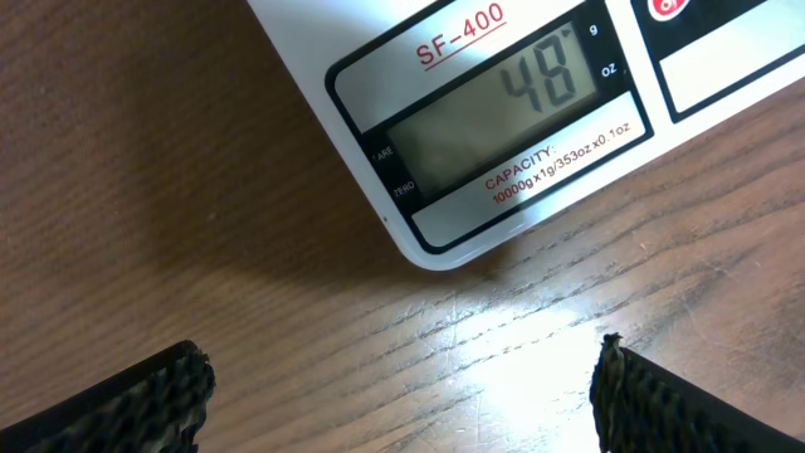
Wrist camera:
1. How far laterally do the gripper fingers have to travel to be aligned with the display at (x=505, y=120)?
right 27 mm
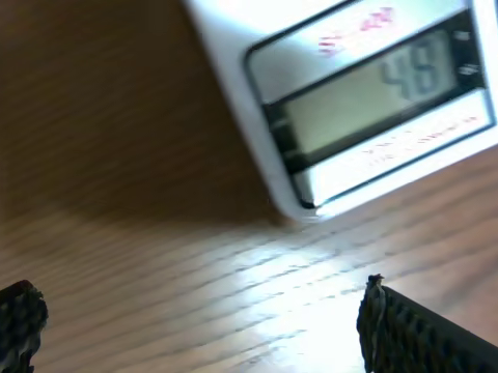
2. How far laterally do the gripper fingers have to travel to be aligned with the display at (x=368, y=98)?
right 52 mm
